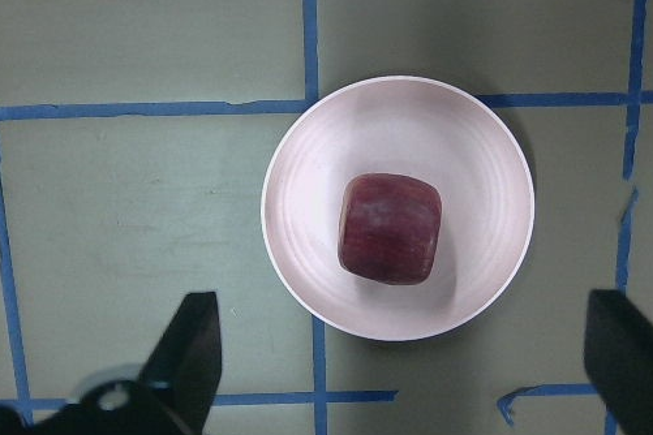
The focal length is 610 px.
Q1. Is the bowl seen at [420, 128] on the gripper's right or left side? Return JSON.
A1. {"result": "right"}

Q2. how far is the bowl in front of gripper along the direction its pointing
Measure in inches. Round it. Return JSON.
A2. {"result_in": 12}

